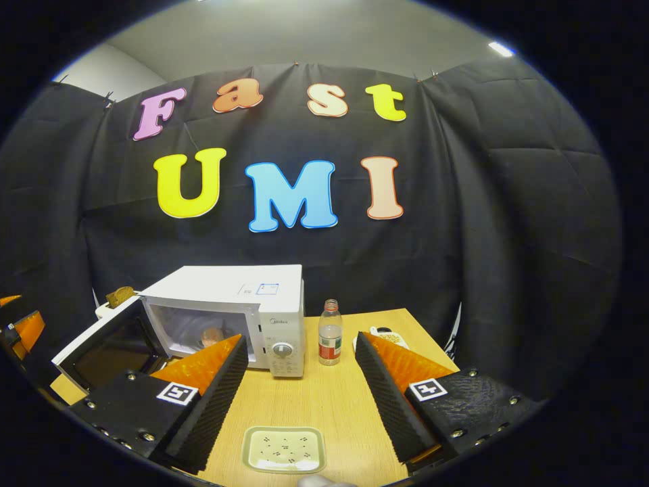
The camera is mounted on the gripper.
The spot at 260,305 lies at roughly 39.3 cm from the camera.
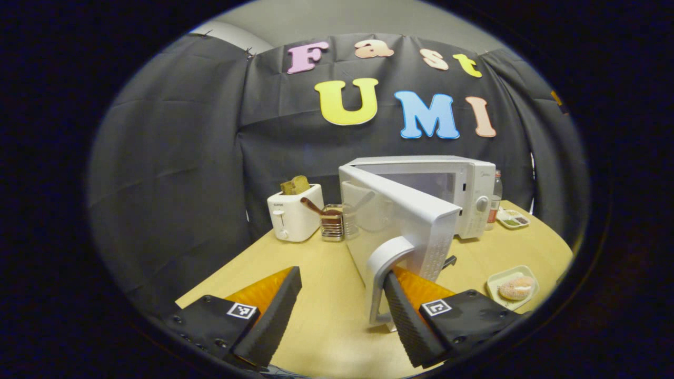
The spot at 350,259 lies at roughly 44.1 cm from the camera.
